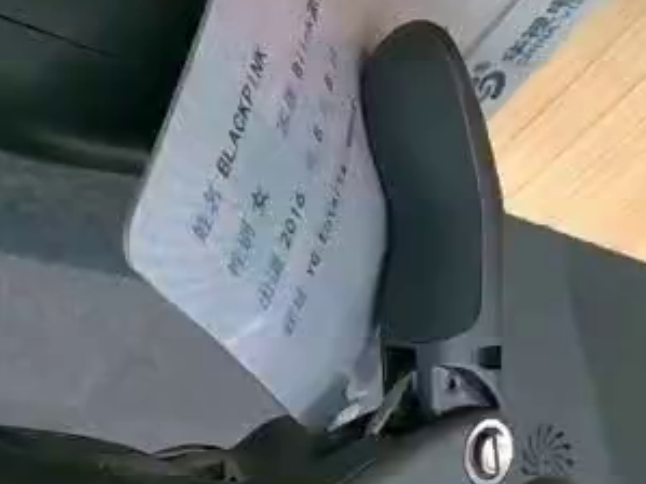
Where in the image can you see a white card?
(288,139)

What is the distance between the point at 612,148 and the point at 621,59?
0.032 metres

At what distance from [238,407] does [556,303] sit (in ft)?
3.275

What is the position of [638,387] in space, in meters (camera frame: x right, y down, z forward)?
(0.368, 0.170, 1.058)

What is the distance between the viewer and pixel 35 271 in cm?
142.9

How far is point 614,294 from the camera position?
1.122 m

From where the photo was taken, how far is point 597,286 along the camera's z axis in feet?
3.661

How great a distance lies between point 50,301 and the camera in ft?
4.947

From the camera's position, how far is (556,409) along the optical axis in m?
1.073

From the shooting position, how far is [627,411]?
103.1 centimetres

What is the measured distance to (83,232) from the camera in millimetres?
1389

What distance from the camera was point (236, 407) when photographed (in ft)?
6.378

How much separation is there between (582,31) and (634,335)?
959mm

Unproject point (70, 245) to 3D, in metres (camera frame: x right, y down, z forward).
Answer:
(-0.368, 0.006, 1.407)
